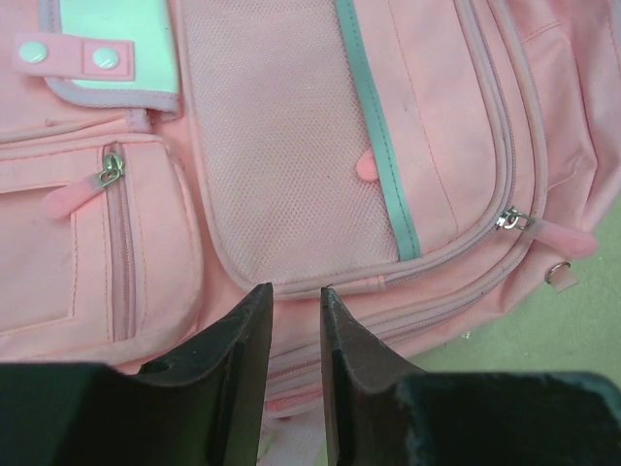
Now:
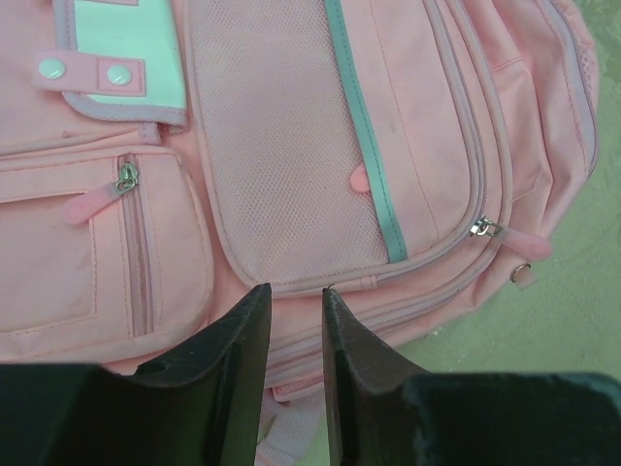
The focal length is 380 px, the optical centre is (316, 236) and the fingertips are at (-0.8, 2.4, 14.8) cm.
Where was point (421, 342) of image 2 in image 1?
[441, 351]
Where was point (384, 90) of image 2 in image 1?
[395, 65]
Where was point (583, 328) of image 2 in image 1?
out of view
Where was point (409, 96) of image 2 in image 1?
[425, 71]
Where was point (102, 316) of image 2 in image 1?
[80, 319]
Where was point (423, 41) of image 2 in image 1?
[441, 8]
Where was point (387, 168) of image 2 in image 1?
[398, 153]
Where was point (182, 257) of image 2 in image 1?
[169, 255]
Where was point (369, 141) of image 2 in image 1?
[377, 122]
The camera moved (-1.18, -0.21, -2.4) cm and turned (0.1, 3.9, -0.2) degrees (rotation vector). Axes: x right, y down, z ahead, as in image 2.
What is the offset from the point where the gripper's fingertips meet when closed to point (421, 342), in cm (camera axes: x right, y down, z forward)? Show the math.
Same point in image 1: (441, 351)
Lens distortion: small
With the camera's turn undone = (441, 351) rotated by (-0.1, -3.9, 0.2) degrees = (413, 350)
Parallax in x = 413 - 421 = -8 px, too small to triangulate
Depth ≈ 25.1 cm
Right of the camera = (x - centre x) · depth / focal length = (421 - 316) · 25.1 / 380 = 6.9 cm
Down from the camera = (y - centre y) · depth / focal length = (342 - 236) · 25.1 / 380 = 7.0 cm
Offset = (right, down, depth) - fingertips = (6.9, 7.0, 25.1) - (-0.8, 2.4, 14.8) = (7.7, 4.6, 10.3) cm
Between the fingers? no
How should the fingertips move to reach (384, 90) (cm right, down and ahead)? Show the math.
Same point in image 1: (395, 65)
Lens distortion: small
With the camera's turn undone = (395, 65) rotated by (-0.1, -3.9, 0.2) degrees = (369, 68)
Parallax in y = 68 - 90 = -22 px
Pixels from centre = 68 - 236 = -168 px
Depth = (focal length · move down - pixels from centre · move ahead) / parallax = (380 · (-0.21) - (-168) · (-2.4)) / (-22) = (-79.8 - 403.2) / (-22) = -483 / (-22) = 22.0 cm
Right of the camera = (x - centre x) · depth / focal length = (384 - 316) · 22.0 / 380 = 3.9 cm
Down from the camera = (y - centre y) · depth / focal length = (90 - 236) · 22.0 / 380 = -8.5 cm
Offset = (right, down, depth) - fingertips = (3.9, -8.5, 22.0) - (-0.8, 2.4, 14.8) = (4.7, -10.9, 7.2) cm
Between the fingers? no
